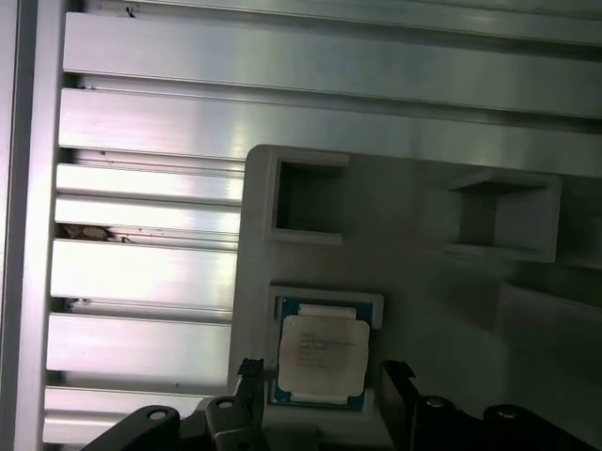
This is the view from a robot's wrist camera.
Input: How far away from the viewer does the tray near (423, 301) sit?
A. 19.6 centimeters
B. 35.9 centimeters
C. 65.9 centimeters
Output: A. 19.6 centimeters
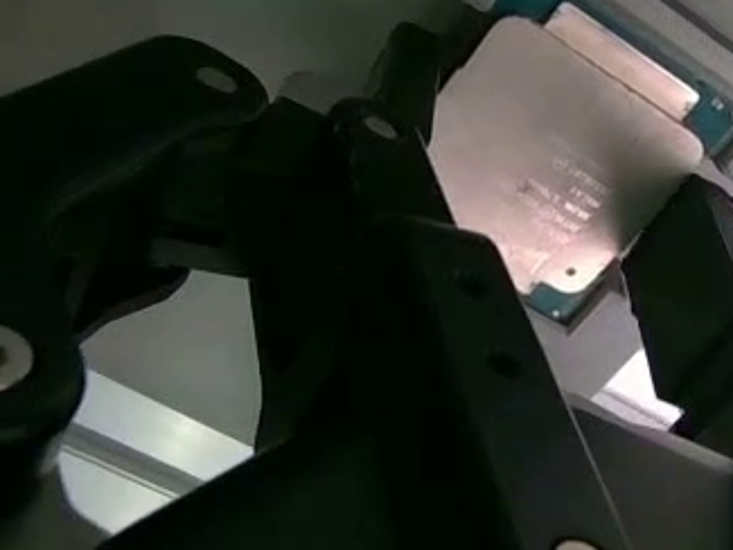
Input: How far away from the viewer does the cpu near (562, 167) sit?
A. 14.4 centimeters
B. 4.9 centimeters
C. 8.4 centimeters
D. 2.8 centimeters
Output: A. 14.4 centimeters
